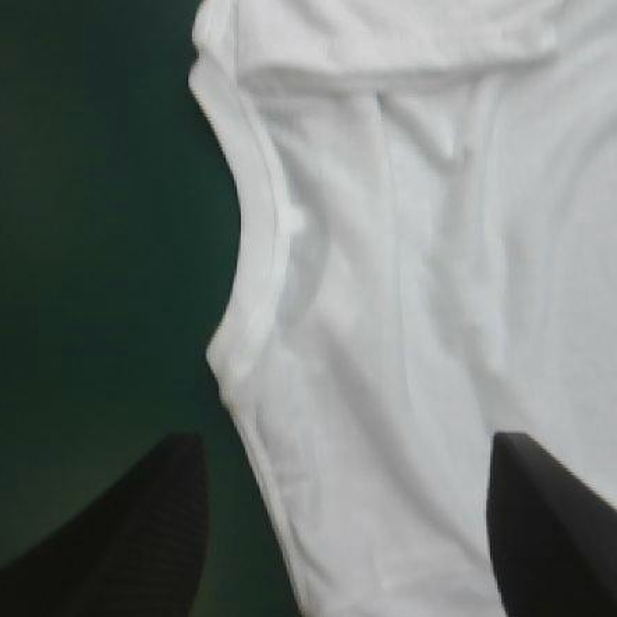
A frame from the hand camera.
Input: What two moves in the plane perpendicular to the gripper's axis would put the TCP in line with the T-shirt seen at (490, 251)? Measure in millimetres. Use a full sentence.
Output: Aligning the claw with the T-shirt seen at (490, 251) in the gripper frame takes 73 mm to the right and 27 mm down.
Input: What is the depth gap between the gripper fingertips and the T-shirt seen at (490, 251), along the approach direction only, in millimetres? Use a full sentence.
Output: The forward distance from the fingertips along the tool axis to the T-shirt seen at (490, 251) is 229 mm.
